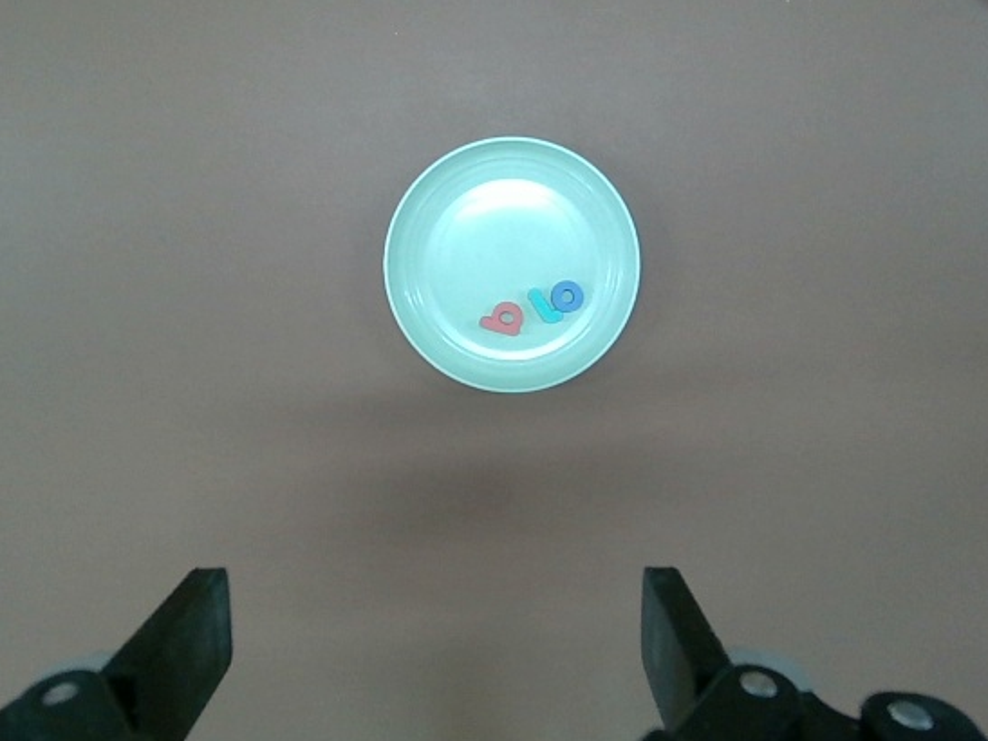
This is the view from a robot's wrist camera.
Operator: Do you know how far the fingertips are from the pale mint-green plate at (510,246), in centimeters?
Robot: 41.2
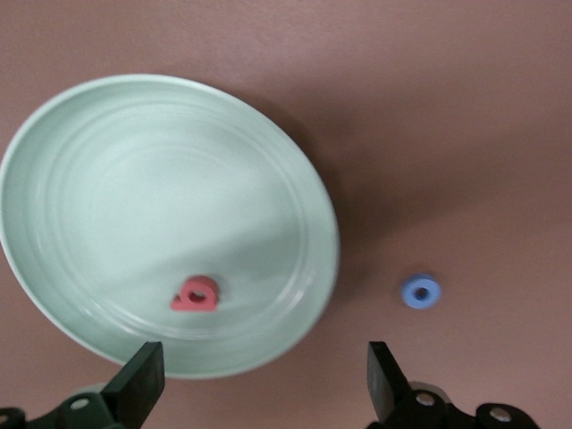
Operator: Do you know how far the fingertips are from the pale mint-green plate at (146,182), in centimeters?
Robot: 12.1
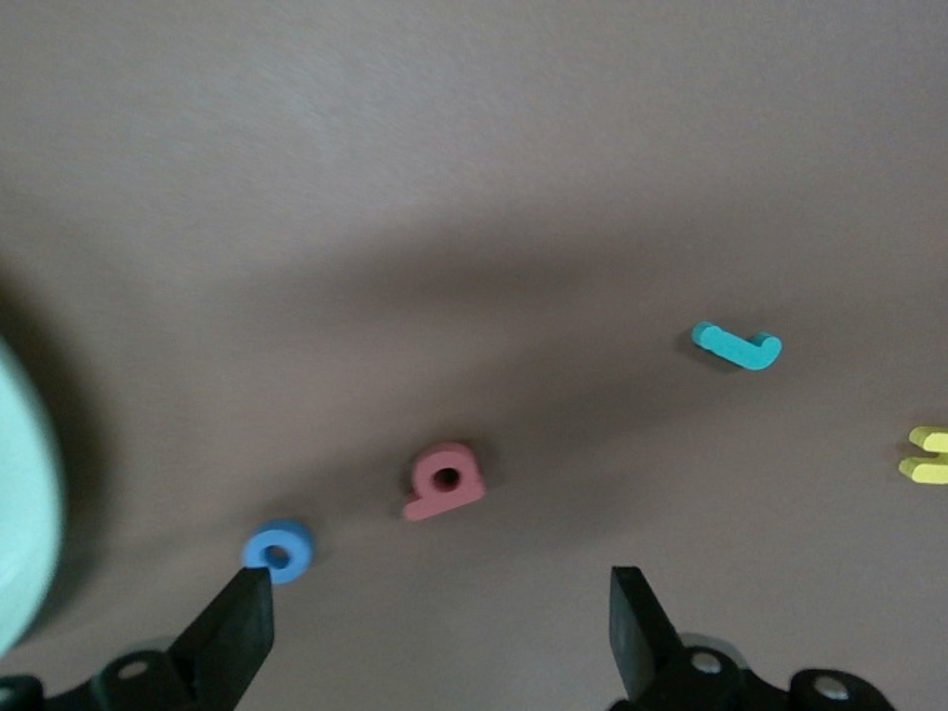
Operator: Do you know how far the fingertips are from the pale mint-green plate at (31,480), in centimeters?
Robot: 14.4
